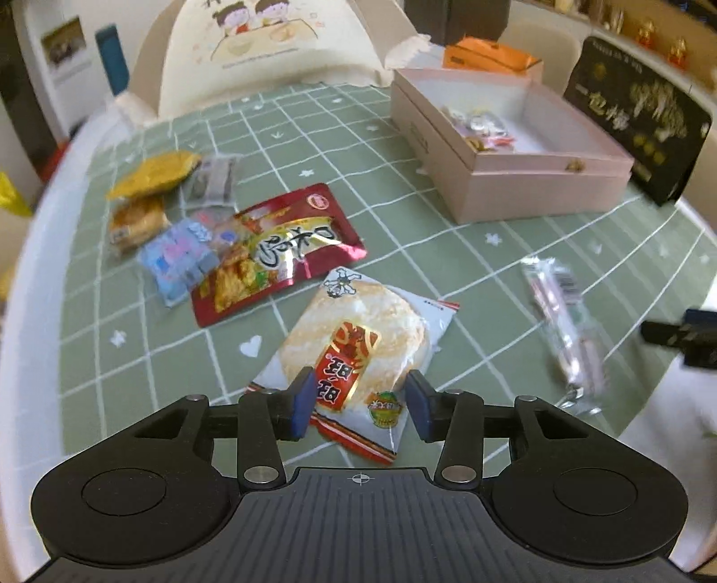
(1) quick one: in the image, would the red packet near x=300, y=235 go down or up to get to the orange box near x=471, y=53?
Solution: Up.
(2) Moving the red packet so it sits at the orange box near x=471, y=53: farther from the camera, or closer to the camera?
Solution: Farther.
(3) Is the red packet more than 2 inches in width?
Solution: Yes.
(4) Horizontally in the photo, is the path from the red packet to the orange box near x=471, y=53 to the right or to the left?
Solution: Right.
